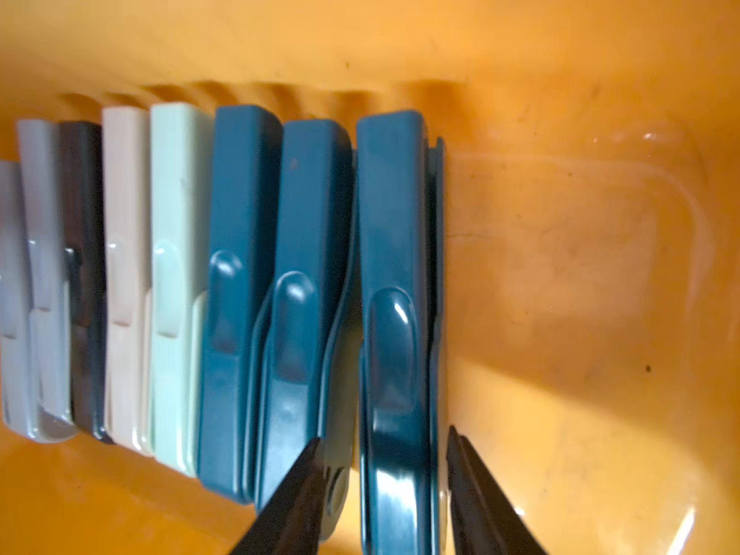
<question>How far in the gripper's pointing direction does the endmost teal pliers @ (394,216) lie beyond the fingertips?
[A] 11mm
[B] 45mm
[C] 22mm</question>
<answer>C</answer>
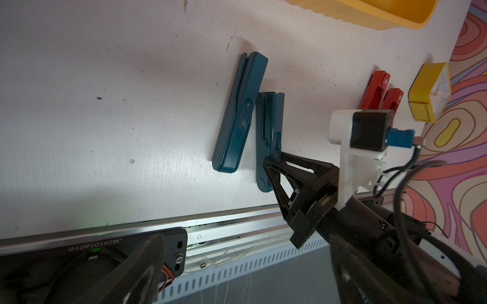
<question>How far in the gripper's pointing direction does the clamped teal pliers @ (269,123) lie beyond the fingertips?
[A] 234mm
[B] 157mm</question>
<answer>B</answer>
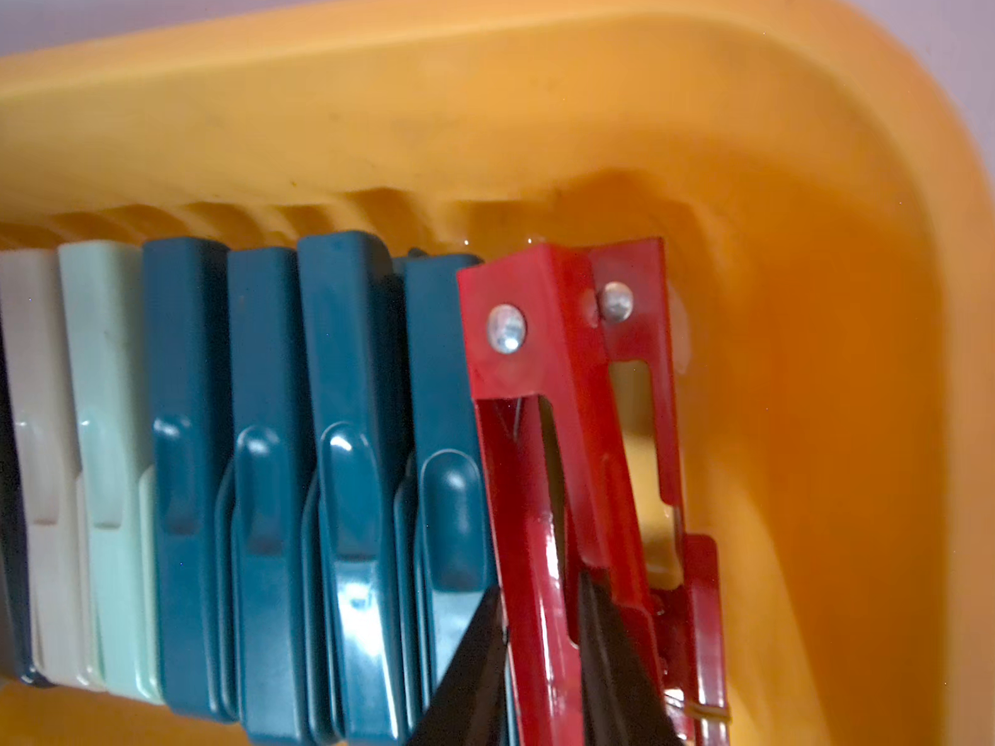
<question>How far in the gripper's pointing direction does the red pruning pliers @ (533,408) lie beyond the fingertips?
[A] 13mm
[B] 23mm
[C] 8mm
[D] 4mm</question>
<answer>B</answer>
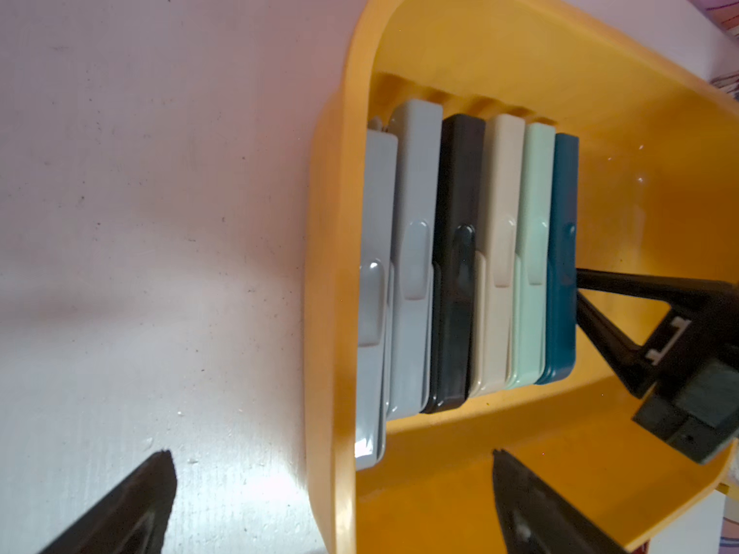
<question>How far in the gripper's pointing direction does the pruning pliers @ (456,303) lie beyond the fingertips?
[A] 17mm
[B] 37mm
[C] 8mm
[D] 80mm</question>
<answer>D</answer>
